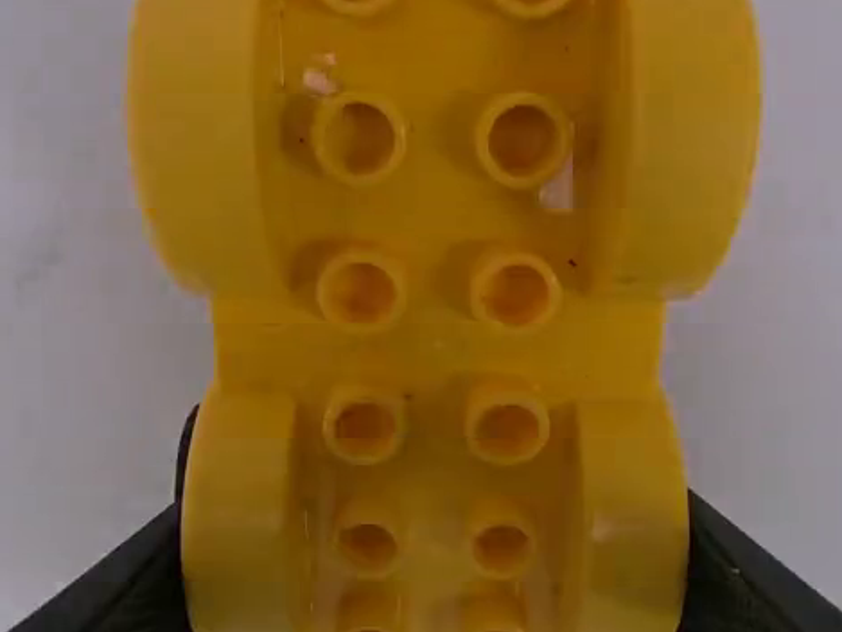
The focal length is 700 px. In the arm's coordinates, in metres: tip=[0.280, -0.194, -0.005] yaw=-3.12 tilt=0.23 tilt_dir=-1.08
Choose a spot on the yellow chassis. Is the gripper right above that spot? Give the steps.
Yellow chassis: at (437, 347)
Spot straight below the gripper: (433, 527)
Error right in the image ~ 0.001 m
Error up in the image ~ 0.028 m
Image right, in the arm's axes = (cos(yaw), sin(yaw)) = (cos(-3.12), sin(-3.12)) = (-1.000, -0.022)
Image up, in the arm's axes = (-sin(yaw), cos(yaw)) = (0.022, -1.000)
Move = error right * image right + error up * image up = 0.001 * (-1.000, -0.022) + 0.028 * (0.022, -1.000) = (0.000, -0.028) m
Goal = tip + move = (0.280, -0.194) + (0.000, -0.028) = (0.280, -0.222) m
Distance to move = sqrt(0.000**2 + (-0.028)**2) = 0.028 m
Lined up (within 0.02 m)? 0.028 >= 0.02, so no
